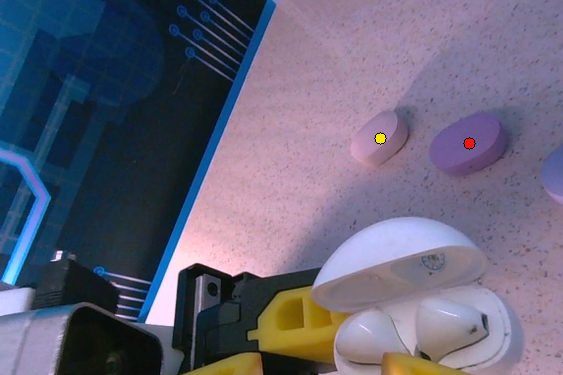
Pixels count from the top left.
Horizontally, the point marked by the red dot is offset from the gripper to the right.
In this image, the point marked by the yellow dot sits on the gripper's right.
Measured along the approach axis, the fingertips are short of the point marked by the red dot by 23 centimeters.
